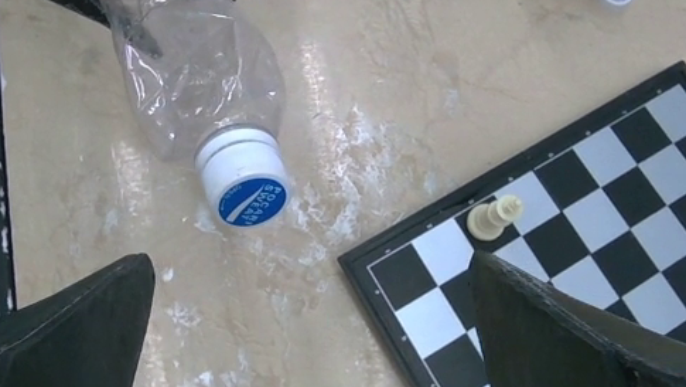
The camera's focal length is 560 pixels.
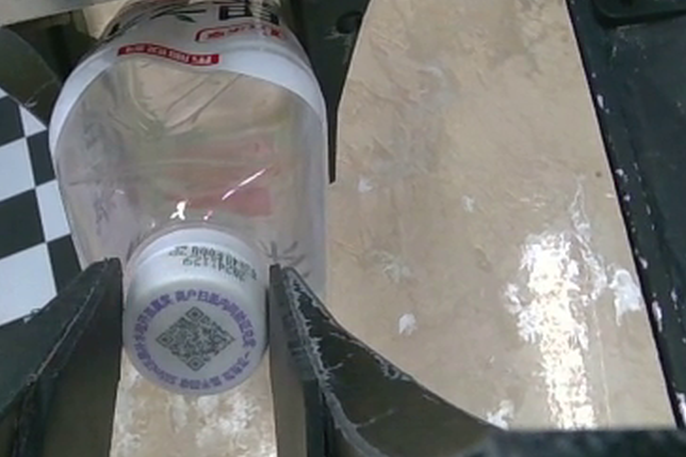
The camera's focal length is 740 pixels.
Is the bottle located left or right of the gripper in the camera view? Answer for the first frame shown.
left

